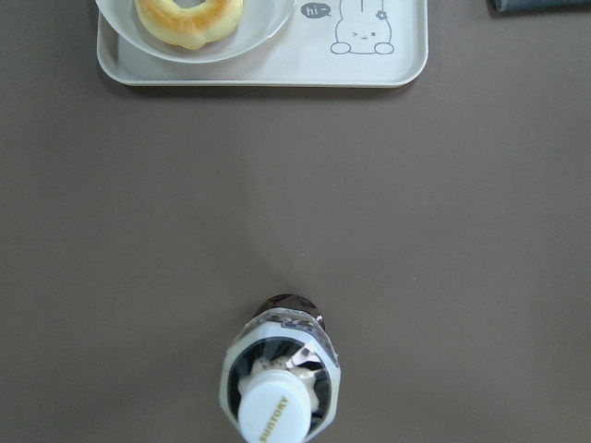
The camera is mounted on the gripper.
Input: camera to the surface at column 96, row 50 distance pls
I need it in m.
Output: The range from the camera to the surface at column 96, row 50 is 0.406 metres.
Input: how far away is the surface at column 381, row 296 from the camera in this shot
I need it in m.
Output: Looking through the camera, the surface at column 381, row 296 is about 0.385 metres away.
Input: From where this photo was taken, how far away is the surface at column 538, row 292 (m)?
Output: The depth at the surface at column 538, row 292 is 0.386 metres.
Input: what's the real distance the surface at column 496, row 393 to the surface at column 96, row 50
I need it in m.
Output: distance from the surface at column 496, row 393 to the surface at column 96, row 50 is roughly 0.485 metres
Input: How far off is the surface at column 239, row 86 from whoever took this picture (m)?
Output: Seen from the camera, the surface at column 239, row 86 lies at a depth of 0.403 metres.
